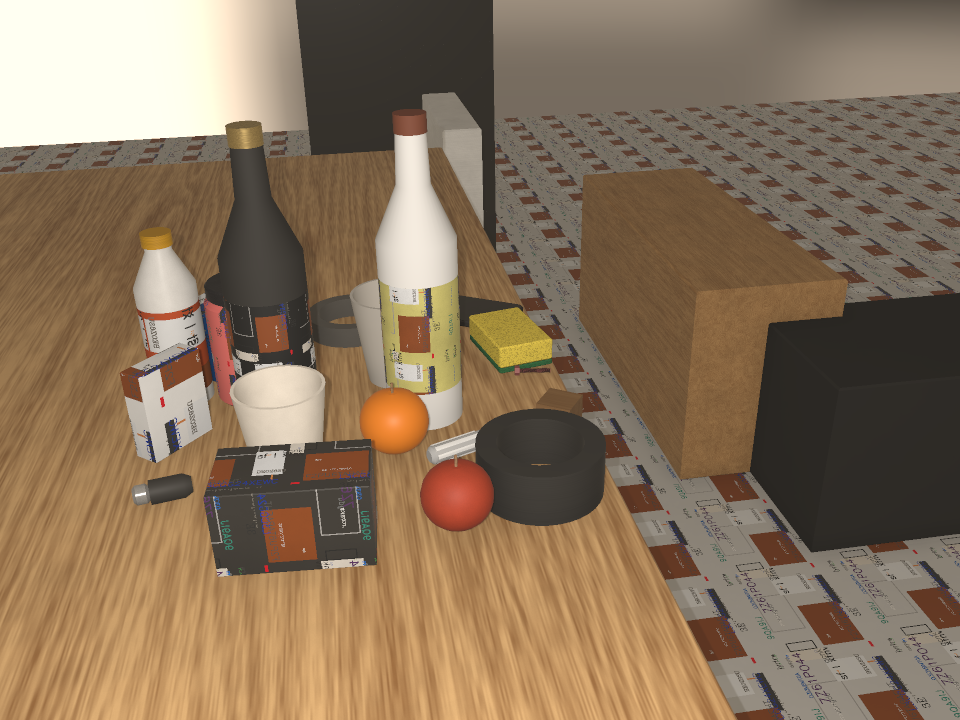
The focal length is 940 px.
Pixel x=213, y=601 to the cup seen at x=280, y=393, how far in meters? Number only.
0.213
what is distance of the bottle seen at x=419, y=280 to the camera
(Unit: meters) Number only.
0.853
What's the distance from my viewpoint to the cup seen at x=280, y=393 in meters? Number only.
0.857
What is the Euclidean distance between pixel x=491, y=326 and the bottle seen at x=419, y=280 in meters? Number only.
0.225
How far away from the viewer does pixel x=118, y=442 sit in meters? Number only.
0.916
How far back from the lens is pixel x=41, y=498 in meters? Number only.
0.833
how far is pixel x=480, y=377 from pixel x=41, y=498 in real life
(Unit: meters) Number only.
0.444
